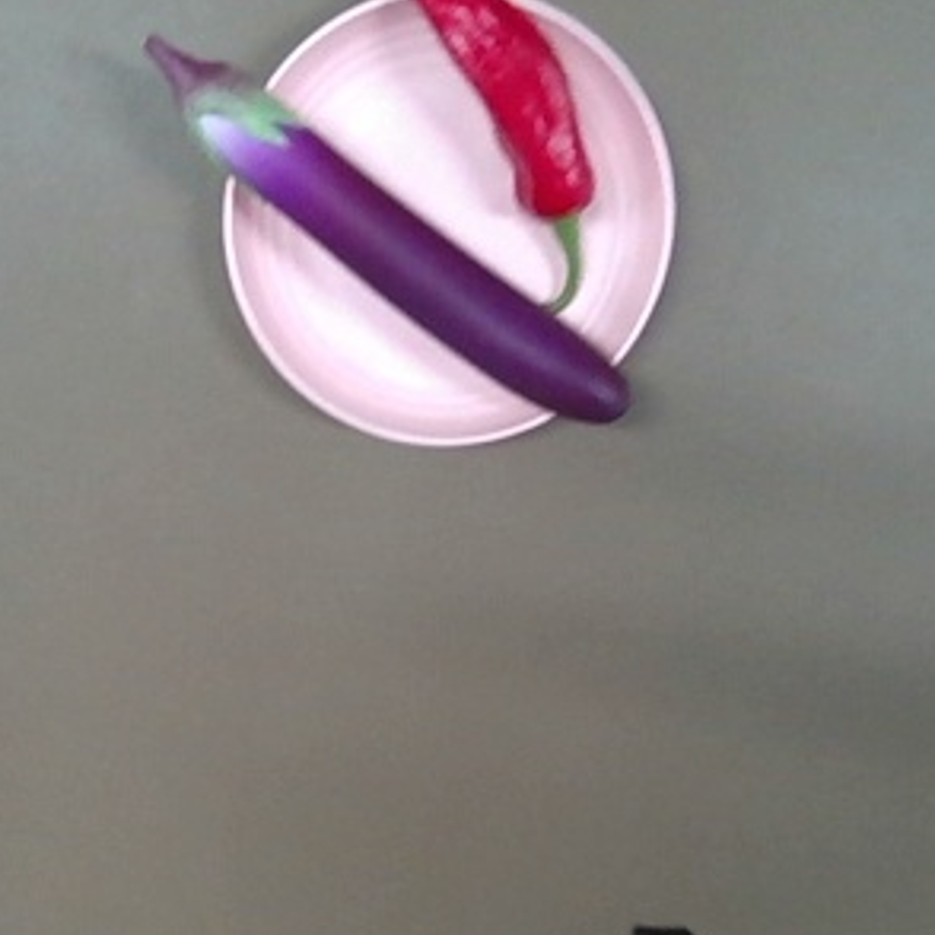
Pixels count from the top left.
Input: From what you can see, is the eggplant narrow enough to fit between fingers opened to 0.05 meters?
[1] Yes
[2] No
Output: [1] Yes
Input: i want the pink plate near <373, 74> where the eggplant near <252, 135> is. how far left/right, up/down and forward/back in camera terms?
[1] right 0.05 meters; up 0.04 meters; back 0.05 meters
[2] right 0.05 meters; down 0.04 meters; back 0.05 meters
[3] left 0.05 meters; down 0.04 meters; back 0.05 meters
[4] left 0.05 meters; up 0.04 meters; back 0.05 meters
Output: [3] left 0.05 meters; down 0.04 meters; back 0.05 meters
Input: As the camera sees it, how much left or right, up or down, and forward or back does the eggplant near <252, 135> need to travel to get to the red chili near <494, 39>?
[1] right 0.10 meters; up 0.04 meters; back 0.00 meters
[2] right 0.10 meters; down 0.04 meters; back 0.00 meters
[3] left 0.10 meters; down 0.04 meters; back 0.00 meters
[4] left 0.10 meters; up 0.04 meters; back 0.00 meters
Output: [1] right 0.10 meters; up 0.04 meters; back 0.00 meters
